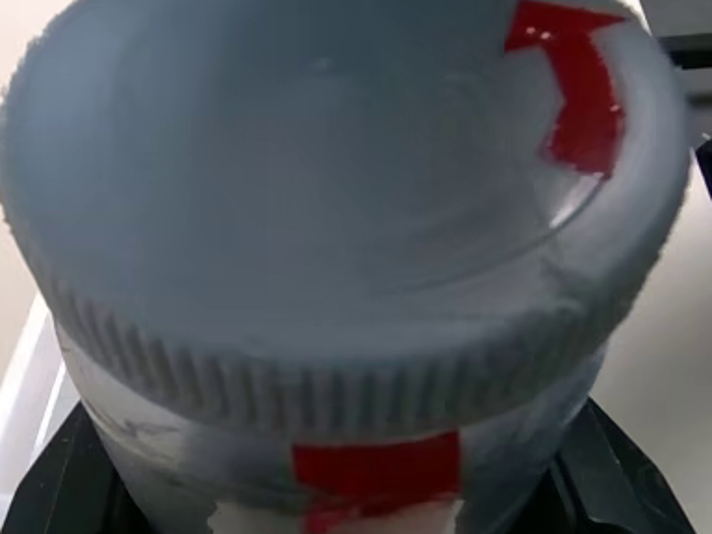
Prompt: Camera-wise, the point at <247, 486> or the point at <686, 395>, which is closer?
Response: The point at <247, 486>.

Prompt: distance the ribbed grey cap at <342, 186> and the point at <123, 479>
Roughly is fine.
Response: 2 inches.

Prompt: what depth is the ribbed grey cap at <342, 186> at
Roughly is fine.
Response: 2 inches.

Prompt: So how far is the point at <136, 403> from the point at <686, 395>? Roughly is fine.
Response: 11 inches.

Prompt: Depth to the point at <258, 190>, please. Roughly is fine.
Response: 2 inches.

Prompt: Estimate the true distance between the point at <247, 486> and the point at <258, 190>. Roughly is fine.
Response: 1 inch.

